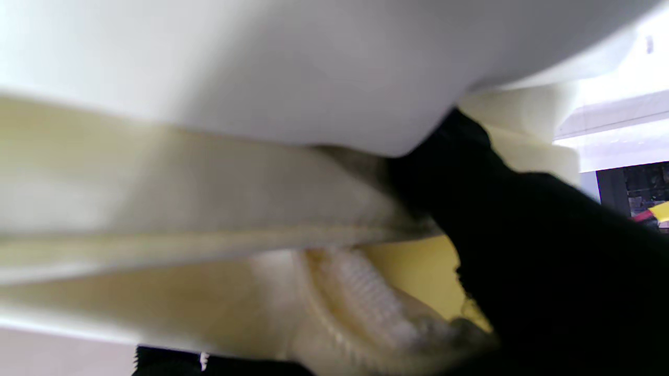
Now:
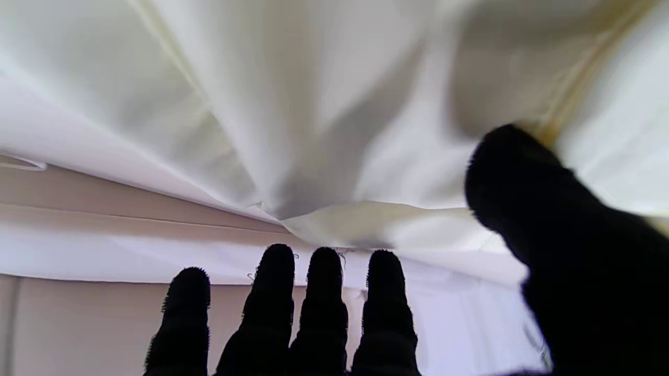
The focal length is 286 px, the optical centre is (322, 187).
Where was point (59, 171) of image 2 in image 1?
out of view
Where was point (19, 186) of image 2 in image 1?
out of view
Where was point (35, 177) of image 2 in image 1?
out of view
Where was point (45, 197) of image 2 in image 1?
out of view
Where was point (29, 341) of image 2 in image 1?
out of view
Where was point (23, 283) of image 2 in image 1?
out of view
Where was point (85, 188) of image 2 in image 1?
out of view
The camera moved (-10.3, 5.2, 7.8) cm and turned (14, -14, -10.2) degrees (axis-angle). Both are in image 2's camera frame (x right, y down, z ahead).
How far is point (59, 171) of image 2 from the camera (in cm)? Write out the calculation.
In image 1: out of view, so can't triangulate
Depth ≈ 29.9 cm
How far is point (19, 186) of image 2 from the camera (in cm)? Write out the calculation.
In image 1: out of view, so can't triangulate
Depth ≈ 27.7 cm
